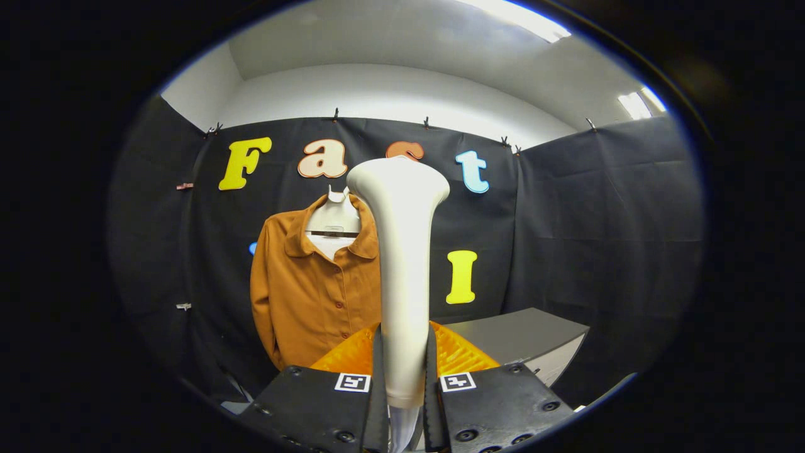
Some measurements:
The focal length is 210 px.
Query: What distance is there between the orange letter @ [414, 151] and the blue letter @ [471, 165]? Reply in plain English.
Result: About 32.2 cm apart.
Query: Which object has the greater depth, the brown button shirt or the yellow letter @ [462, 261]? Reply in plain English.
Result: I'd go with the yellow letter.
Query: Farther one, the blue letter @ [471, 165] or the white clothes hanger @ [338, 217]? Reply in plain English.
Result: The blue letter is more distant.
